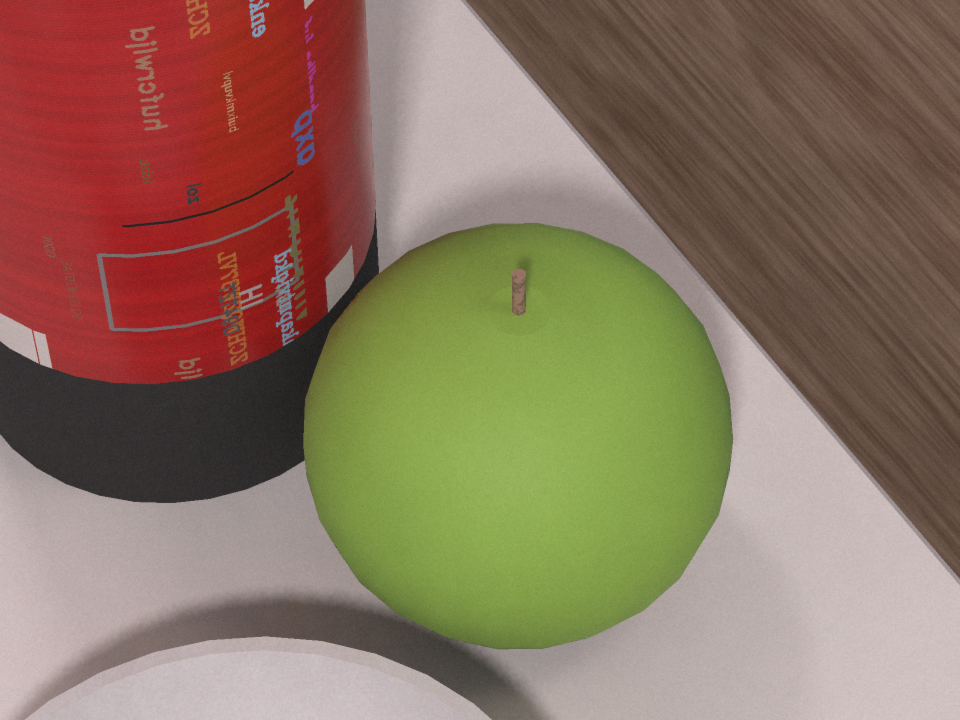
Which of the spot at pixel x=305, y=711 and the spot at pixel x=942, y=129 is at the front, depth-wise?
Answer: spot at pixel x=305, y=711
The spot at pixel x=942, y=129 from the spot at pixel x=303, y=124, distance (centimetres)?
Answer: 145.1
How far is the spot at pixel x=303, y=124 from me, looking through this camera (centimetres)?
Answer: 49.8
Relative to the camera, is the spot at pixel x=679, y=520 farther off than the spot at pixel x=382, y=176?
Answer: No
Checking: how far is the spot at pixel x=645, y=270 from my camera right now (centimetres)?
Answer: 51.8
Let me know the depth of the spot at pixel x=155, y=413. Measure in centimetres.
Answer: 54.0
